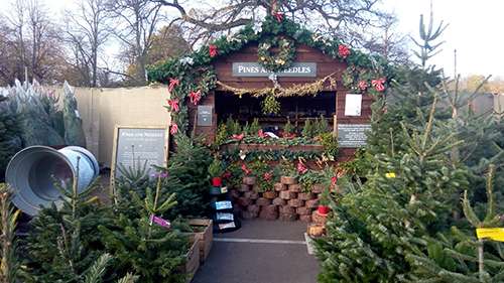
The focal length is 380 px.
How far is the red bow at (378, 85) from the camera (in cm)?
629.7
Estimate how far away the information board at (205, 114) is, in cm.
660.5
